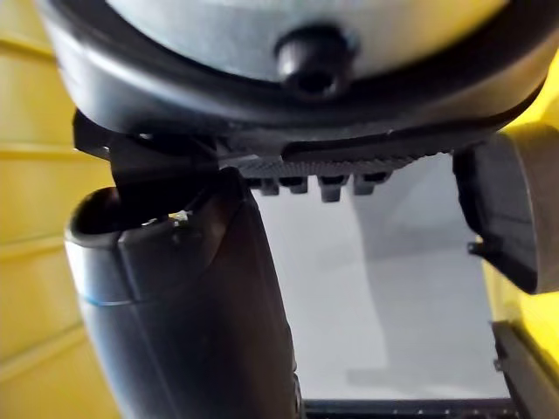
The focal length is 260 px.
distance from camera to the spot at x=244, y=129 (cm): 6.2
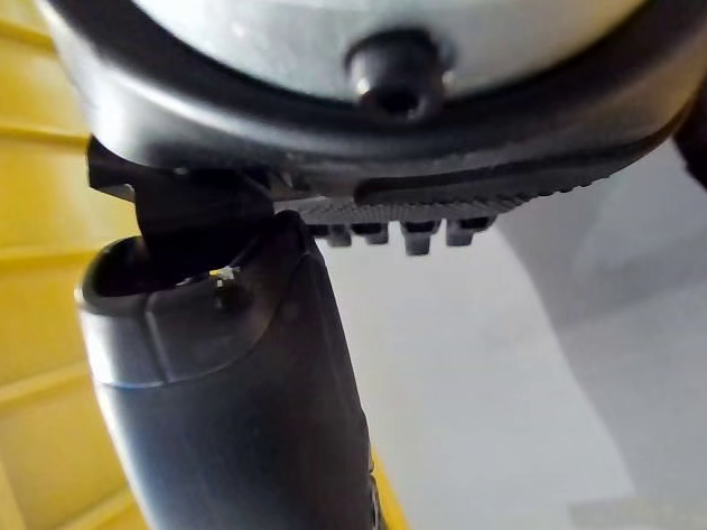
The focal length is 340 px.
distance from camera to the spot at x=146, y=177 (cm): 6.5
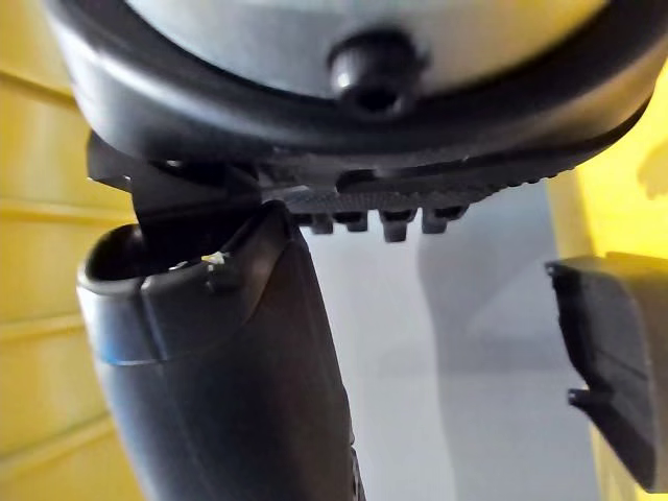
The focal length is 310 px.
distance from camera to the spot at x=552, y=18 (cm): 4.9
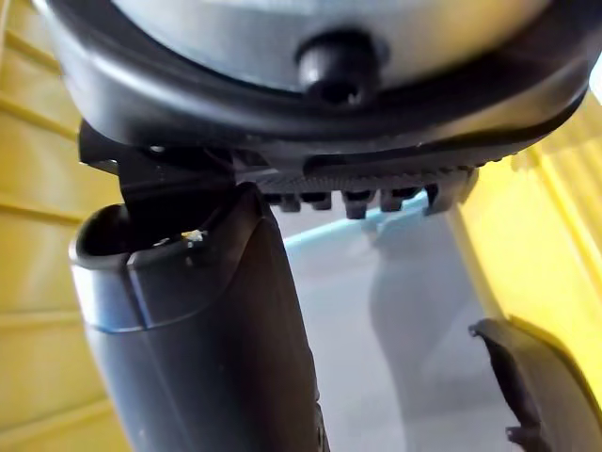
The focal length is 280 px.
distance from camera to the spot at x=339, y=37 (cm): 4.8
